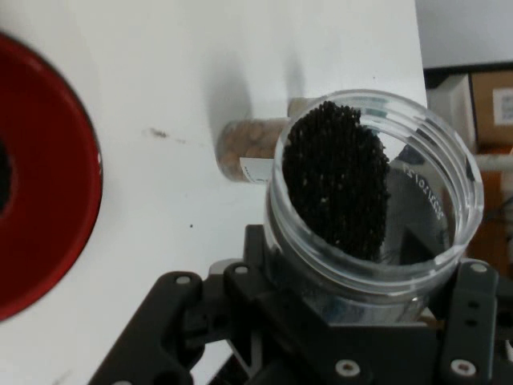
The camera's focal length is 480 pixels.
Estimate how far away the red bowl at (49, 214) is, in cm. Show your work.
Actual size ≈ 6.1 cm
Opposite edges: (11, 176), (101, 176)
Apparent size = 101 - 11 = 90 px
Distance = focal length * actual size / apparent size = 480 * 6.1 / 90 = 32.5 cm
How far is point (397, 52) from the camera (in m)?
0.763
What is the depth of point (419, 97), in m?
0.849
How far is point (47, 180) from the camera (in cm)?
31.2
